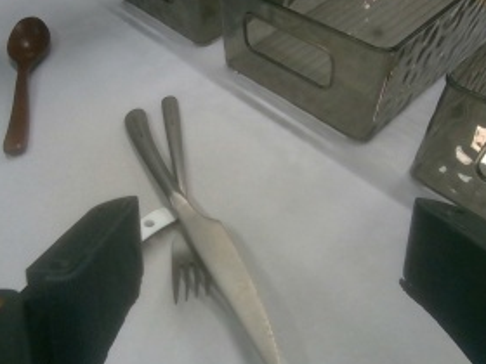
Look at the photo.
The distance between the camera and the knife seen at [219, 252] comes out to 0.209 m.
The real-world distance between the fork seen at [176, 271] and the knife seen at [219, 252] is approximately 0.030 m.
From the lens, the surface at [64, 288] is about 0.063 m away.
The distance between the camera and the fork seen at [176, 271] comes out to 0.218 m.
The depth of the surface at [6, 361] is 0.049 m.
